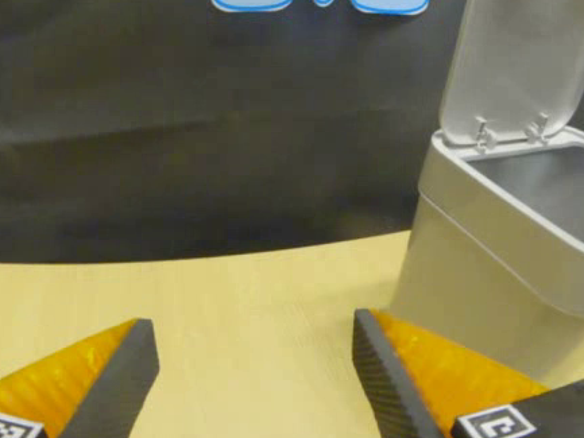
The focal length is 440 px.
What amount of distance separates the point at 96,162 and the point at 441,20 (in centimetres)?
60.2

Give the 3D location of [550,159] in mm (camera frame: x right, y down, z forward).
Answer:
(265, -55, 381)

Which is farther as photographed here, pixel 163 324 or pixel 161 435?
pixel 163 324

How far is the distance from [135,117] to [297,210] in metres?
0.31

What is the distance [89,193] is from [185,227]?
0.16 meters

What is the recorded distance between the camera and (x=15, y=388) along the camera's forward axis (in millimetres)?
86

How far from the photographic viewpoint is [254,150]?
2.051 ft

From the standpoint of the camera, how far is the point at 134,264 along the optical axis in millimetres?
584

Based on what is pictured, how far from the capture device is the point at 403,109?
26.97 inches

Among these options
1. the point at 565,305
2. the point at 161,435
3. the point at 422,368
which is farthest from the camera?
the point at 161,435

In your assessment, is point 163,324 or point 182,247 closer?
point 163,324

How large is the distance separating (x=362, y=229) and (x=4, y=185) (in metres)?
0.61

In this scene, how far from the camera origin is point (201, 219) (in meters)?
0.66

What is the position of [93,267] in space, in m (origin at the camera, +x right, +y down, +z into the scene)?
(-0.274, 0.087, 0.562)

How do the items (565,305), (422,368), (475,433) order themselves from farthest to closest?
1. (565,305)
2. (422,368)
3. (475,433)

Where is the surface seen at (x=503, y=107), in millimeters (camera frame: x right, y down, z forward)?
(191, -103, 340)

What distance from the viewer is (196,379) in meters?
0.43

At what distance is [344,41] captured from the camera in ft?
1.90

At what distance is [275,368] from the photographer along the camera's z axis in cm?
46.4

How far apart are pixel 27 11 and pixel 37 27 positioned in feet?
0.09

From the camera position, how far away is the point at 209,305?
0.54 metres

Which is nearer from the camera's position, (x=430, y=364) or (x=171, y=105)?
(x=430, y=364)

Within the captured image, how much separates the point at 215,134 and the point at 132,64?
0.16 m
